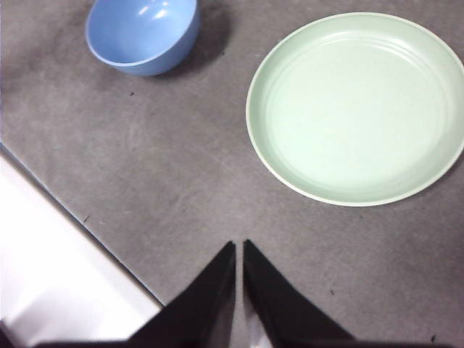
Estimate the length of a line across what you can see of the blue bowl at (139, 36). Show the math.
True size ~ 12.4 cm
Opposite edges: (86, 37), (195, 37)
Size in pixels = 195 - 86 = 109 px
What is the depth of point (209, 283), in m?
0.09
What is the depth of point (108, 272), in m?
0.34
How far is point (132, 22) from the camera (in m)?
0.42
